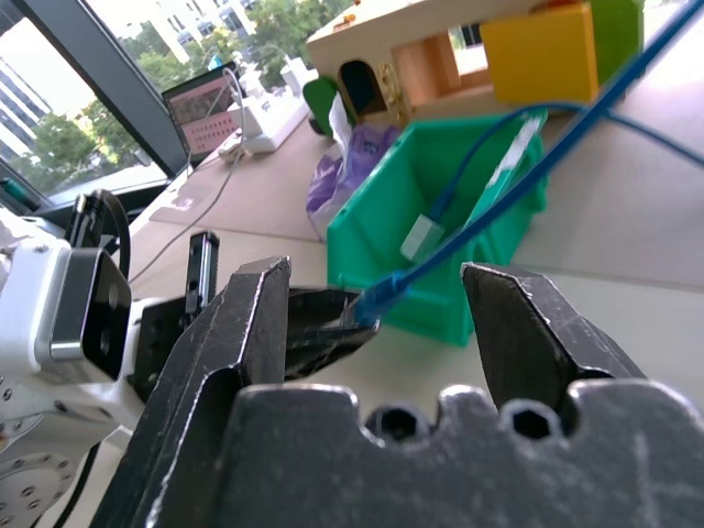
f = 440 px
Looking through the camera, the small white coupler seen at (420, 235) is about 348 mm away.
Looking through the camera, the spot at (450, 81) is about 468 mm away.
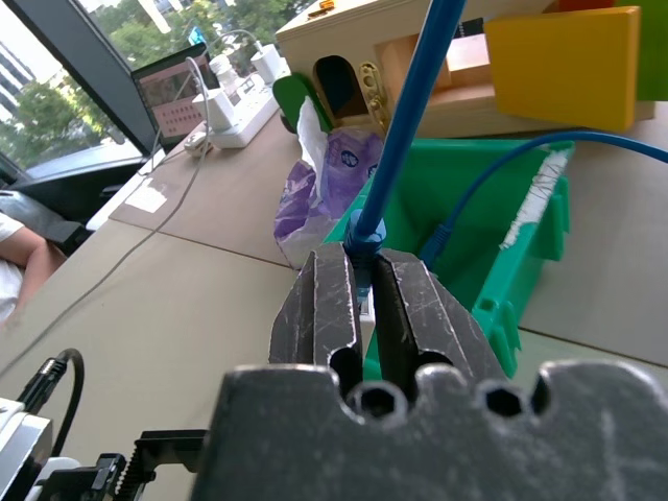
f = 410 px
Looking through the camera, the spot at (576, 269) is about 256 mm away.
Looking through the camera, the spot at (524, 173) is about 252 mm away.
